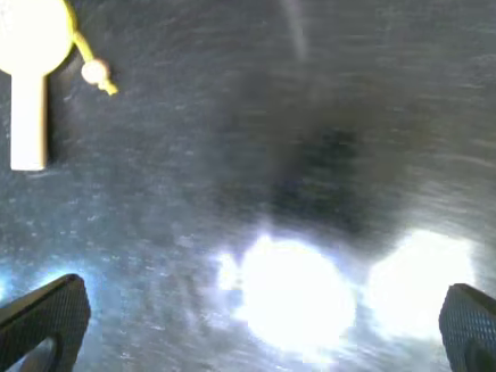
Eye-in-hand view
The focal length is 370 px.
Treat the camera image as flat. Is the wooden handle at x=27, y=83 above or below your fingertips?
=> In the camera image, the wooden handle at x=27, y=83 is above the fingertips.
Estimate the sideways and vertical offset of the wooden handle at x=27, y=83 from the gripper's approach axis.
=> You'd move 12.6 centimeters to the left and 2.2 centimeters up.
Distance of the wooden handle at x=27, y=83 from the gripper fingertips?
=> I estimate 17.3 centimeters.
